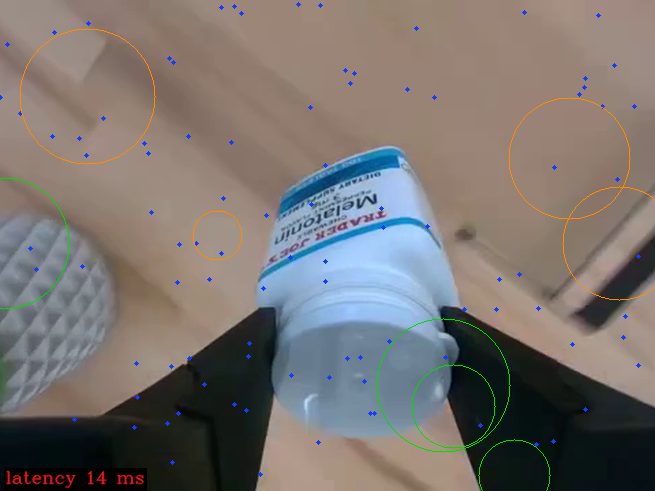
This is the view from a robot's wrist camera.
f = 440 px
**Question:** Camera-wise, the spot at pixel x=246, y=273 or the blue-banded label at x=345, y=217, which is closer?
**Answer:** The blue-banded label at x=345, y=217.

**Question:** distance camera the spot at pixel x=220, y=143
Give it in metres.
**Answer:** About 0.334 meters.

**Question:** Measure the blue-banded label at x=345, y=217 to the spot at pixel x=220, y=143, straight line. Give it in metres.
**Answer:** About 0.246 meters.

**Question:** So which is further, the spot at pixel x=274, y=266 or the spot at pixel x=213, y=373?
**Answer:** The spot at pixel x=274, y=266.

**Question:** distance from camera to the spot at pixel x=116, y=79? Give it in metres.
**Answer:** About 0.329 meters.

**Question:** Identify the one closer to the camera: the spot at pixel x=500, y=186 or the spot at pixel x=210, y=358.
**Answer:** The spot at pixel x=210, y=358.

